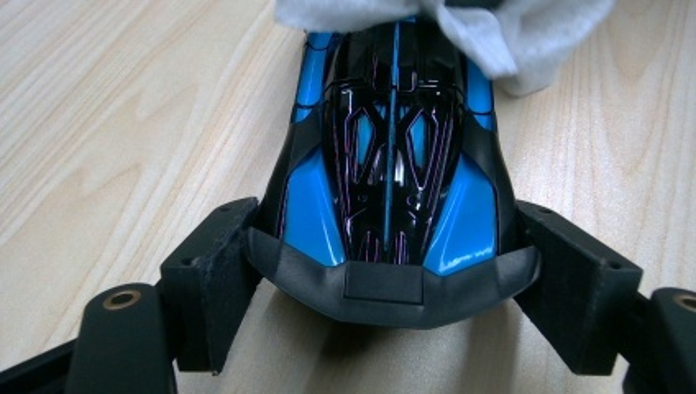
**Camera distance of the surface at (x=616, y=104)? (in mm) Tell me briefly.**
Approximately 132 millimeters.

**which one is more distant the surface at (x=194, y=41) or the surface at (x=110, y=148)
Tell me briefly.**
The surface at (x=194, y=41) is more distant.

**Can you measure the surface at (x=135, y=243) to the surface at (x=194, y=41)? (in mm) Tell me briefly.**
About 98 millimeters apart.

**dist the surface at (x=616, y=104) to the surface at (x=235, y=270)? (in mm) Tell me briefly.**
Best guess: 145 millimeters.

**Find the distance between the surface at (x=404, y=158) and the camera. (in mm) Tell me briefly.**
The surface at (x=404, y=158) sits about 82 millimeters away.

